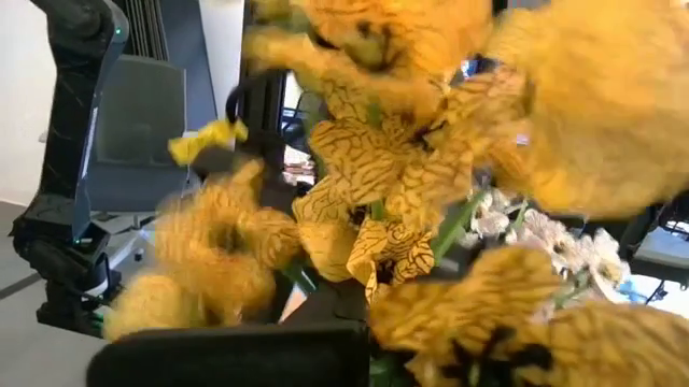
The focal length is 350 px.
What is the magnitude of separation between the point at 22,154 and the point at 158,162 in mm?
1092

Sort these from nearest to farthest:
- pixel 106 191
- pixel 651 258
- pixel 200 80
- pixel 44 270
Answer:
pixel 44 270 → pixel 651 258 → pixel 106 191 → pixel 200 80

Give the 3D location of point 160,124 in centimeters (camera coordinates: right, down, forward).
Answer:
(-108.3, -39.4, 198.2)

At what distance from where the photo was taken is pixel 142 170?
195.1cm

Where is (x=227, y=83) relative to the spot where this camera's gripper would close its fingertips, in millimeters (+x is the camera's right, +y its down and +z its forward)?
(-1039, -936, 2799)

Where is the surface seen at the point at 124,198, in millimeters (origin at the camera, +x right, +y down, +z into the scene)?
(-1103, 25, 1690)

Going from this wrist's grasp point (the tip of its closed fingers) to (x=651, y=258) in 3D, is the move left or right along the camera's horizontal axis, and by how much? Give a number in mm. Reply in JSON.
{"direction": "right", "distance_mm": 572}

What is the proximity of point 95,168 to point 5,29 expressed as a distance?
108.0 centimetres

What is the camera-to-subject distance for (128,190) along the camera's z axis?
1743 millimetres

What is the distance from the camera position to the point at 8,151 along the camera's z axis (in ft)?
7.519

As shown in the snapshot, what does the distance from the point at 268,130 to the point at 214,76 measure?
9.564 feet

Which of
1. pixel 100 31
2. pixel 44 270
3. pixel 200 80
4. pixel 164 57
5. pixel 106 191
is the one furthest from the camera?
pixel 200 80

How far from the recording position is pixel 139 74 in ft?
6.425

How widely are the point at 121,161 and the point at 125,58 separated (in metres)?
0.581

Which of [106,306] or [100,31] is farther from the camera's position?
[106,306]

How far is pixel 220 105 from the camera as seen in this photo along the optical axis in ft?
9.814

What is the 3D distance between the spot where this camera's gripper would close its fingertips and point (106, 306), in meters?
0.528

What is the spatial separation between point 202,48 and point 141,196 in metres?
1.621

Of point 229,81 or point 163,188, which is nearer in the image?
point 163,188

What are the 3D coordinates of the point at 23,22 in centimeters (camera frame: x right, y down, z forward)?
(-191.7, -100.0, 203.4)

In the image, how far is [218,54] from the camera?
285.0 cm

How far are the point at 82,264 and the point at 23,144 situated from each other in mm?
2607

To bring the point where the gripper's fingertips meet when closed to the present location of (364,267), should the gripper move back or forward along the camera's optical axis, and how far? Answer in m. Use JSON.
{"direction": "back", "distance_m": 0.026}

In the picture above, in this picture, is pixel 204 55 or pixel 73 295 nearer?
pixel 73 295

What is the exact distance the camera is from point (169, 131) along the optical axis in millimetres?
1994

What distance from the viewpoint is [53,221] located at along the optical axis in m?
0.404

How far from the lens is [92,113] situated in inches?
15.50
